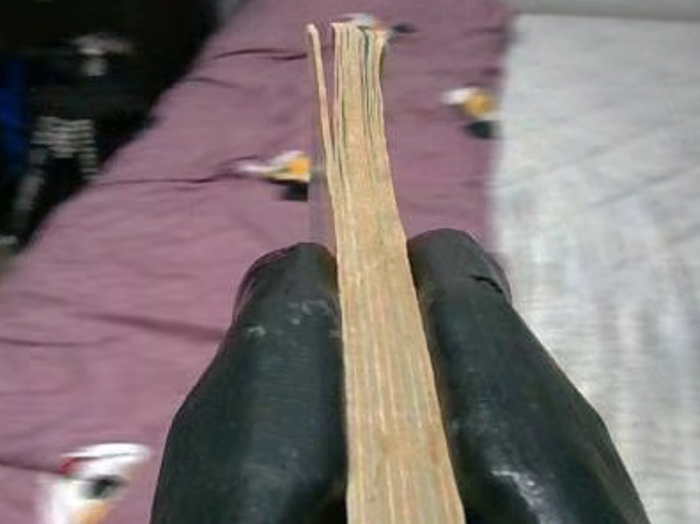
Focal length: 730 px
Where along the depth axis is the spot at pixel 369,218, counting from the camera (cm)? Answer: Somewhere near 9.6cm.
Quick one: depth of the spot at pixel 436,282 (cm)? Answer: I'd estimate 8.0cm.
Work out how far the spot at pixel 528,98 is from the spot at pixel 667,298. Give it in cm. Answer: They're about 47.5cm apart.
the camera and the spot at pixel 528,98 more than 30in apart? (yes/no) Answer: Yes
